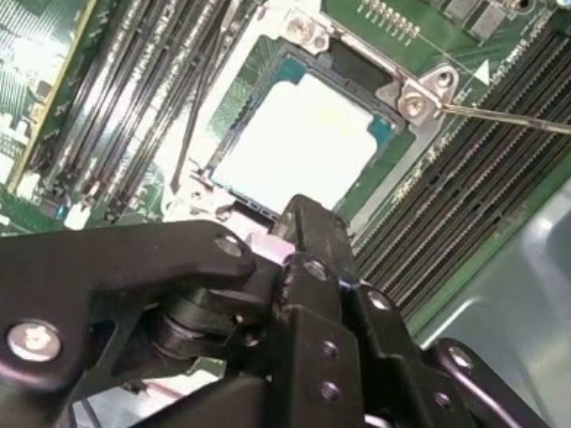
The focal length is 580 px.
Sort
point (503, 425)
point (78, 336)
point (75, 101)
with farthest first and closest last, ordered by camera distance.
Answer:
point (75, 101)
point (503, 425)
point (78, 336)

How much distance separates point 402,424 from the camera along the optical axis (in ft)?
0.296

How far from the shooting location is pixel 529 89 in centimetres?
20.6

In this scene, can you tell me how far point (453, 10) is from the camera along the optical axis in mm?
190

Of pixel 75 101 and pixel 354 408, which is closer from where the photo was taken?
pixel 354 408

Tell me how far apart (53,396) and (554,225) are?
8.10 inches

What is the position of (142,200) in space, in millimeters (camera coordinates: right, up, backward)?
(-56, 5, -227)

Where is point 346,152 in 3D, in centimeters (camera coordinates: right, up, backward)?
(2.2, 2.1, -20.8)

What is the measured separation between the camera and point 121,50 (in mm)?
198

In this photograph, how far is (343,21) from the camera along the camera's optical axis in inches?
7.76

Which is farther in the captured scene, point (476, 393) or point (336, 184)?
point (336, 184)

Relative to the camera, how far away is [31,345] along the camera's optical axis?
0.066 m

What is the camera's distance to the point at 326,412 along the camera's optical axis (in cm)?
7.6

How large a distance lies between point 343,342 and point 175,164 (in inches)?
5.49

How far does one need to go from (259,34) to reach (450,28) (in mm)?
64

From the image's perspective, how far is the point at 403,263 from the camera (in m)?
0.238

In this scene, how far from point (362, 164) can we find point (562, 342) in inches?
3.52

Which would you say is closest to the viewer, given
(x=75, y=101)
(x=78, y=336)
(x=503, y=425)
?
(x=78, y=336)

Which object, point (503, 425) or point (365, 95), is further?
point (365, 95)

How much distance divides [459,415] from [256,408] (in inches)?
1.36

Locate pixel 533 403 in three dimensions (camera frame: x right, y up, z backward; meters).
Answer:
(0.079, -0.060, -0.181)

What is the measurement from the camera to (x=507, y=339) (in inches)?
8.18
